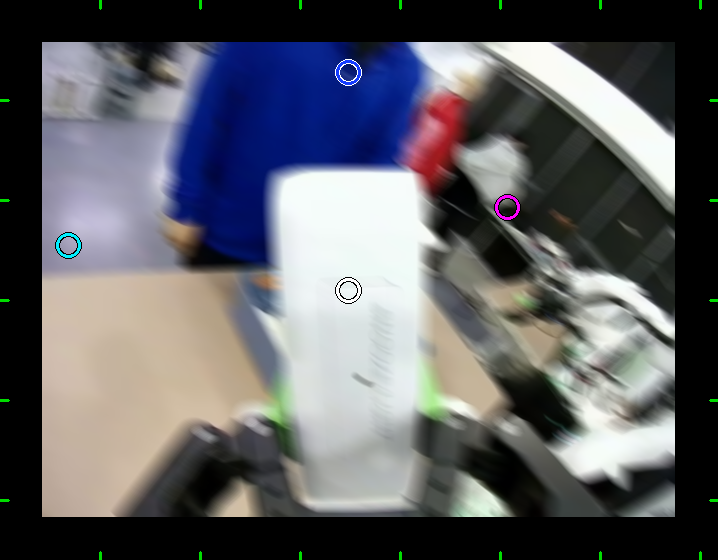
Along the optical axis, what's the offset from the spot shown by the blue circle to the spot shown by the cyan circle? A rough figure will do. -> The depth of the spot shown by the cyan circle exceeds that of the spot shown by the blue circle by 0.7 meters.
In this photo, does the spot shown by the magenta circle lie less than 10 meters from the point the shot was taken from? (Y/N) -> Y.
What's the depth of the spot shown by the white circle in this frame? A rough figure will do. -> As far as I can tell, the spot shown by the white circle is 0.1 meters from the camera.
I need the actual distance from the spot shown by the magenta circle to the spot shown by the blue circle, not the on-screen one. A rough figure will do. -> The direct distance between the spot shown by the magenta circle and the spot shown by the blue circle works out to 4.5 meters.
